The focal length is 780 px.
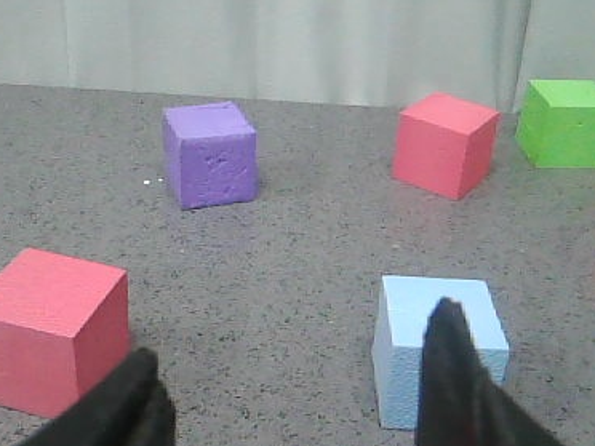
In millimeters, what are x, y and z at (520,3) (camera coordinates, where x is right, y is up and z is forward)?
(210, 206, 741)

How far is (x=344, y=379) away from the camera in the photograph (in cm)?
45.2

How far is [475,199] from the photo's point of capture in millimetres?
642

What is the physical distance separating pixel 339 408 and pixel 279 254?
0.153m

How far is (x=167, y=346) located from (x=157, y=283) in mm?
63

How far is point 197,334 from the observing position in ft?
1.575

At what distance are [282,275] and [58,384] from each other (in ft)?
0.593

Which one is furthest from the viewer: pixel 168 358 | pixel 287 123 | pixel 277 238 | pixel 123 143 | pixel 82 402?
pixel 287 123

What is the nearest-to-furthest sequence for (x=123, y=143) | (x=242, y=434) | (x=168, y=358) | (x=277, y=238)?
(x=242, y=434)
(x=168, y=358)
(x=277, y=238)
(x=123, y=143)

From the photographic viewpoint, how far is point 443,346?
4.48 inches

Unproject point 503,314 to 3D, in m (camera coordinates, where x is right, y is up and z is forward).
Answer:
(0.135, -0.060, 0.512)

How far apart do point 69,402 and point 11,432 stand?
34 mm

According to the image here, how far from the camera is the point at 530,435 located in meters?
0.091

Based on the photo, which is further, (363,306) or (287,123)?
(287,123)

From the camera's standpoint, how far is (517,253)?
57.6 cm

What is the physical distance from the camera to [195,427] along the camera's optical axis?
416 millimetres

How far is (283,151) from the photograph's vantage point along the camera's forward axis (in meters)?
0.697

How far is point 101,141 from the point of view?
27.31 inches

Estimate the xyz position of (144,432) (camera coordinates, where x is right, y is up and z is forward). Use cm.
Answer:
(-2.0, -2.7, 10.3)

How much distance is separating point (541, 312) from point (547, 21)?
34.0 centimetres

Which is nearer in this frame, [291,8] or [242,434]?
[242,434]

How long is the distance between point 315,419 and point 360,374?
46mm

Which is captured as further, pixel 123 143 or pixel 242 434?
pixel 123 143
